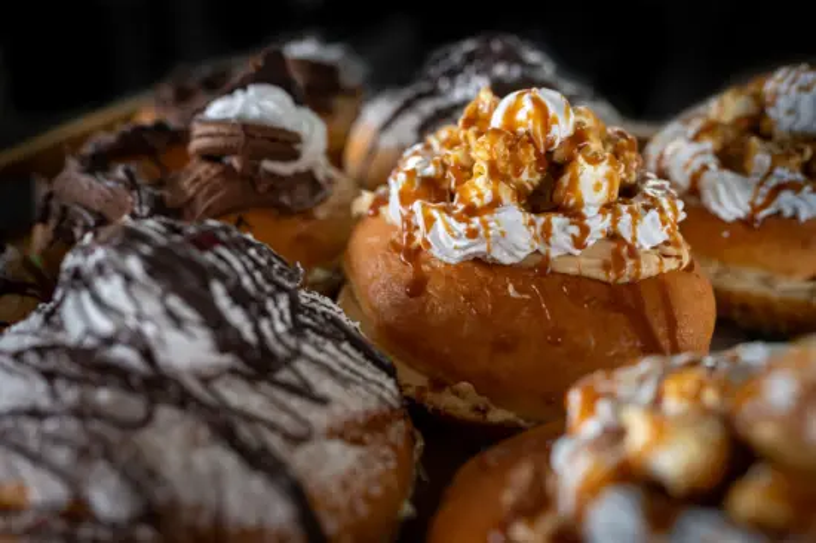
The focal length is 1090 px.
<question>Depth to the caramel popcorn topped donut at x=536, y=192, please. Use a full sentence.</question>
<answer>The caramel popcorn topped donut at x=536, y=192 is at a depth of 0.301 metres.</answer>
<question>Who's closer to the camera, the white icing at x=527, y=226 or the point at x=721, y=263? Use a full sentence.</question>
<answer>Of the white icing at x=527, y=226 and the point at x=721, y=263, the shallower in depth is the white icing at x=527, y=226.</answer>
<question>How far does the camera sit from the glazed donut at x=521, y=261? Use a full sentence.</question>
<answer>The z-distance from the camera to the glazed donut at x=521, y=261 is 0.292 metres.</answer>
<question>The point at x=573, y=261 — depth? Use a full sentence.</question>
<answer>Seen from the camera, the point at x=573, y=261 lies at a depth of 0.291 metres.</answer>
